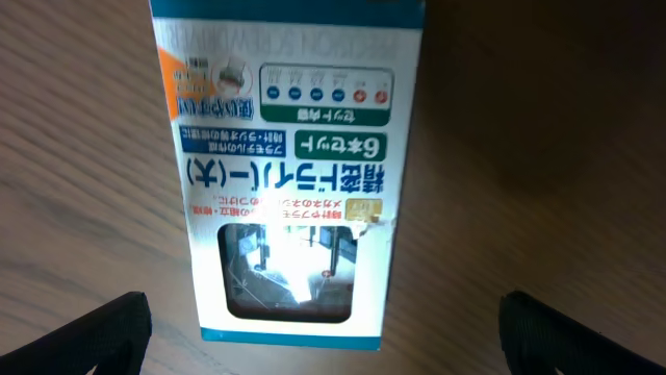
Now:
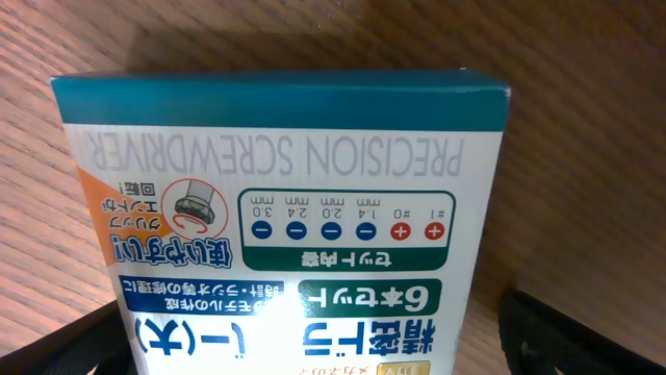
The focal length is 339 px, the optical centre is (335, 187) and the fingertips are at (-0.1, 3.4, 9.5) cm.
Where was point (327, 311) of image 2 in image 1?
[313, 154]
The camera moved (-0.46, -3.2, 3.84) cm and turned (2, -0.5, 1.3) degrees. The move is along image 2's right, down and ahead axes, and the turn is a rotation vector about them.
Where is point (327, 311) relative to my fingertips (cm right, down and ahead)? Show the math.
Match in image 1: (313, 154)
Lens distortion: small
With the camera's turn undone = (313, 154) rotated by (-2, 0.5, -1.3) degrees = (315, 166)
Shift in y = 166 - 311 = -145 px
Pixels from centre = 166 - 187 = -21 px
Depth = (focal length * move down - pixels from centre * move ahead) / shift = (339 * (-3.2) - (-21) * 3.84) / (-145) = (-1084.8 - (-80.64)) / (-145) = -1004.16 / (-145) = 6.9 cm
Right of the camera = (x - centre x) * depth / focal length = (327 - 335) * 6.9 / 339 = -0.2 cm
Down from the camera = (y - centre y) * depth / focal length = (311 - 187) * 6.9 / 339 = 2.5 cm
From the fingertips = (right, down, depth) - fingertips = (-0.2, 2.5, 6.9) - (-0.1, 3.4, 9.5) = (-0.1, -0.9, -2.6) cm
Would closing now pinch that exact spot? no
